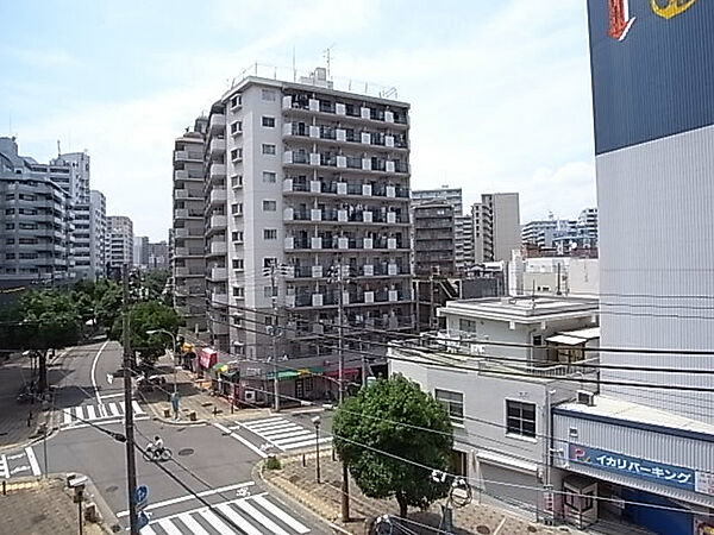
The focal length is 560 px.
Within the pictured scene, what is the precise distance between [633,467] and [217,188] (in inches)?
1295

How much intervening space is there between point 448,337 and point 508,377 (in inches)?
235

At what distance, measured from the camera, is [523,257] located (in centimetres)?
4600

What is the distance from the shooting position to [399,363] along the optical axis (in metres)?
22.5

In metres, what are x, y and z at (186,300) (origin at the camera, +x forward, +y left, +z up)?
(52.06, 15.98, -3.06)

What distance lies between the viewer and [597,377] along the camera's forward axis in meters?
19.7

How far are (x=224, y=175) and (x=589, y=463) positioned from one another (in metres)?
31.1

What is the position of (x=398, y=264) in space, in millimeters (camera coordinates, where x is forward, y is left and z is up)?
(42875, -3164, 229)

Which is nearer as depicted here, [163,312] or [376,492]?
[376,492]

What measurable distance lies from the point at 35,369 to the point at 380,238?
27.4m

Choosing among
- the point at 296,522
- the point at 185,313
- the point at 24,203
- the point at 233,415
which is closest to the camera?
the point at 296,522

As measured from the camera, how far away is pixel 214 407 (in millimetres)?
33188

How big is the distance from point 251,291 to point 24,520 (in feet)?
66.1

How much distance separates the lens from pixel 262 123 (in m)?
36.9

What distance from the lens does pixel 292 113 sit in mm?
37812

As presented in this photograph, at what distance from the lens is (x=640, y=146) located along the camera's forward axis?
18.2 meters

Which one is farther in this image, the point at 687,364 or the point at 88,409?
the point at 88,409

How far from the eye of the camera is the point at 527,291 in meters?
38.3

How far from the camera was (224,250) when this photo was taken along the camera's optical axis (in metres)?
40.2

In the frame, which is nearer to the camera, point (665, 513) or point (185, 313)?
point (665, 513)

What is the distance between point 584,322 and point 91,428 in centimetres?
2455

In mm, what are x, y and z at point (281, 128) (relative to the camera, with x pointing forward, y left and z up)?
(37625, 5110, 9375)

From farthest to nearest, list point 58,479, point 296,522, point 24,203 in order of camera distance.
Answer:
point 24,203, point 58,479, point 296,522
